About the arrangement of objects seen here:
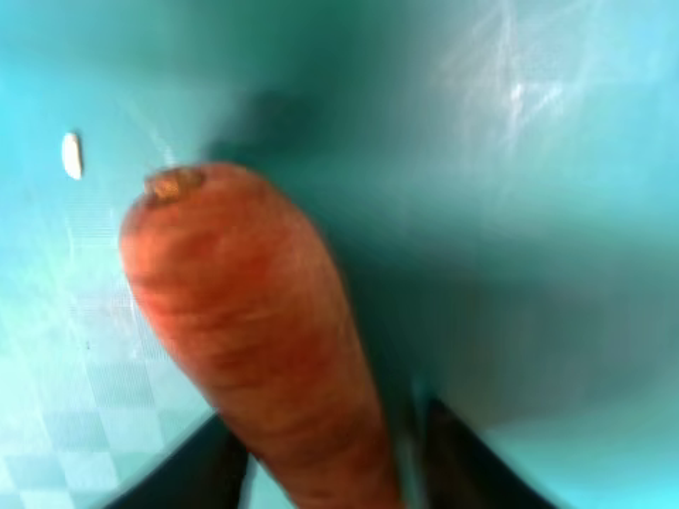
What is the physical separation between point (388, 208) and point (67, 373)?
74 millimetres

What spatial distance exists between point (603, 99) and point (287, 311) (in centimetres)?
5.9

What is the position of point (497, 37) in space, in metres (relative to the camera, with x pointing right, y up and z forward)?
(0.023, 0.032, 0.068)

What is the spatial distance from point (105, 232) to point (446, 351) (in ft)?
0.22

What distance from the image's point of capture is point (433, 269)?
0.08 metres

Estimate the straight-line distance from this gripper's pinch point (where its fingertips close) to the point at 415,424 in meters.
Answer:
0.02

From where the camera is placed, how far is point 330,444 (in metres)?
0.07

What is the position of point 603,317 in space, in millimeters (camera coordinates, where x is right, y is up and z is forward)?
(50, -12, 87)

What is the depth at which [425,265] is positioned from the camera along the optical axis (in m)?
0.08

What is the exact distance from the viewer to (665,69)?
70mm

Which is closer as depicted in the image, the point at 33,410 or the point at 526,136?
the point at 526,136

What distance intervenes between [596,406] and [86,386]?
10.7 cm

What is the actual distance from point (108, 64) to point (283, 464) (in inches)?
2.65

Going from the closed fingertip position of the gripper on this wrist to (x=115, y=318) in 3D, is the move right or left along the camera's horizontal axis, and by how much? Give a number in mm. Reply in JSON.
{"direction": "left", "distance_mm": 42}

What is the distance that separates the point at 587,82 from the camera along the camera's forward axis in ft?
0.23

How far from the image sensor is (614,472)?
0.10 m

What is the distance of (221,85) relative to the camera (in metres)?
0.07

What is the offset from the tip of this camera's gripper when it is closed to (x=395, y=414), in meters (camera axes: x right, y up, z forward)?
(0.013, 0.001, 0.000)

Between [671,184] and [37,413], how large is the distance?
0.430 feet

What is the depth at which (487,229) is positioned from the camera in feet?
0.26

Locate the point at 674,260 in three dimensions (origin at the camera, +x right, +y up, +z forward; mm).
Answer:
(61, -1, 83)

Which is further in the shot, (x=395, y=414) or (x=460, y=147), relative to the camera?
(x=395, y=414)

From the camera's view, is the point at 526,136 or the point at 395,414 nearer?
the point at 526,136

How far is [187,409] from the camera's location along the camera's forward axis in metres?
0.10
